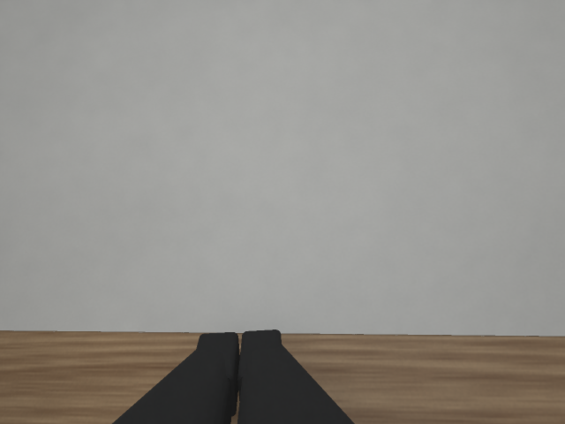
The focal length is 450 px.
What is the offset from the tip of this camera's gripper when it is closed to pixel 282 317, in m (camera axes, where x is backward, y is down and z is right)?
(-0.009, -0.006, 0.010)

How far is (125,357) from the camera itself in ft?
0.404

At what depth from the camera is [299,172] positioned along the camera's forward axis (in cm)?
15.1

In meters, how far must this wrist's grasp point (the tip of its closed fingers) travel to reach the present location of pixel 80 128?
0.125

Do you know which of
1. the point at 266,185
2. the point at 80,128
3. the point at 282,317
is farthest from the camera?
the point at 80,128

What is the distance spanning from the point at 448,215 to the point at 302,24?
119mm

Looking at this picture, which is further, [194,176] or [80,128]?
[80,128]

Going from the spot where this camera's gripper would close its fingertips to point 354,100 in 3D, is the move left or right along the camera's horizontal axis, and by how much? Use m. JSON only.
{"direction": "right", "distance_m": 0.037}

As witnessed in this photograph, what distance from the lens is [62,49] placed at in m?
0.229

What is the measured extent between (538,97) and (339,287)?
9.6cm

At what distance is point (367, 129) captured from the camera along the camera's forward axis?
6.18 inches

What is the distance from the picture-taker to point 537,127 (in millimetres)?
144

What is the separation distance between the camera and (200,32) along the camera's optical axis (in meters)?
0.214

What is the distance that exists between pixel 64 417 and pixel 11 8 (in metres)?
0.254

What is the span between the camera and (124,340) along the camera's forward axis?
0.126m

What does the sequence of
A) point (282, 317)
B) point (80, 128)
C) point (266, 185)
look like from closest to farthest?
1. point (282, 317)
2. point (266, 185)
3. point (80, 128)

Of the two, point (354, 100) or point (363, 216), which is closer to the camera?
point (363, 216)

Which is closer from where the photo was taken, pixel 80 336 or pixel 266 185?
pixel 80 336

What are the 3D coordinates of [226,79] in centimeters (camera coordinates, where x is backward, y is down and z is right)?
(-18.9, -5.6, -2.4)

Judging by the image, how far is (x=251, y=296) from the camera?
12.7cm

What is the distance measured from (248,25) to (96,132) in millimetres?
86

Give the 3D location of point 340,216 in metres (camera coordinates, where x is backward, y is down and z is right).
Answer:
(-0.137, 0.001, 0.018)

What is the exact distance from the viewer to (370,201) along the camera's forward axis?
13.9 cm

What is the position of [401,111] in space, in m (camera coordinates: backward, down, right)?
(-0.159, -0.035, 0.042)

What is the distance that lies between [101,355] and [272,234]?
0.059 metres

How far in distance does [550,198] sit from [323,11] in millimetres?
130
